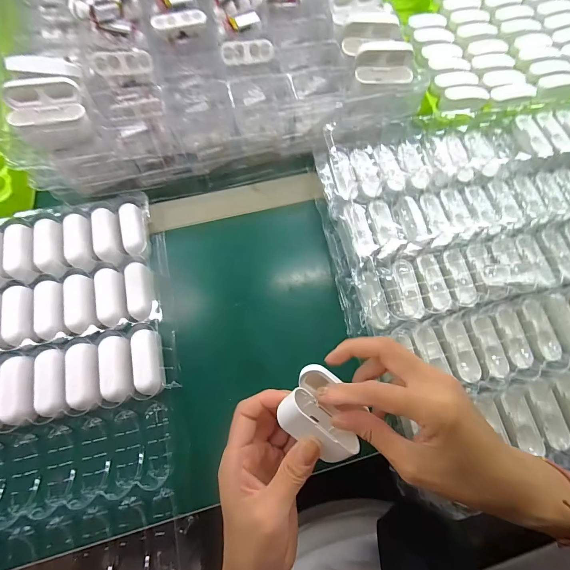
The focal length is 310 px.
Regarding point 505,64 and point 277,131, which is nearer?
point 277,131

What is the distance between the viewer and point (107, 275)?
1.086 ft

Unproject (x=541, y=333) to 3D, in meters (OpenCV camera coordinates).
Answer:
(0.264, 0.050, 0.323)

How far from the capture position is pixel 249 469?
235mm

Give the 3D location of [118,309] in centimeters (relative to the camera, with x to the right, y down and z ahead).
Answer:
(-17.2, 2.6, 32.3)

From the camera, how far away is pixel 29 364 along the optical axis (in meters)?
0.305

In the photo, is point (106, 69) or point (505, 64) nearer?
point (106, 69)

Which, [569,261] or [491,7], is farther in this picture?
[491,7]

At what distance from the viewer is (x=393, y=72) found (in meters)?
0.363

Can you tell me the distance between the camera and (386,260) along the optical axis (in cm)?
34.5

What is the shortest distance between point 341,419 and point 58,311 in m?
0.299

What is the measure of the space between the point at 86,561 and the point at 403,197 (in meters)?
0.475

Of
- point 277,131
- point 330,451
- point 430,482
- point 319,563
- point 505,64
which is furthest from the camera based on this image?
point 505,64

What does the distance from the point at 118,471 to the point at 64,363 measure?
116mm

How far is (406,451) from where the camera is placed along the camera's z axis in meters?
0.209

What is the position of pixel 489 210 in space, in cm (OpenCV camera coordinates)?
(24.0, -8.8, 36.8)

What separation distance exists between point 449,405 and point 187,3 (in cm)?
50.8

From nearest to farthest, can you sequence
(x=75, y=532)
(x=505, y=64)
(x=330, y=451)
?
(x=330, y=451)
(x=75, y=532)
(x=505, y=64)

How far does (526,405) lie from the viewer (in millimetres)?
309

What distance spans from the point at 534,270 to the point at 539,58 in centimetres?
35.1

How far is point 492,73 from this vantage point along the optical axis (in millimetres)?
447

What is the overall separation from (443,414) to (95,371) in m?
0.303

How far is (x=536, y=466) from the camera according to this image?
210 millimetres
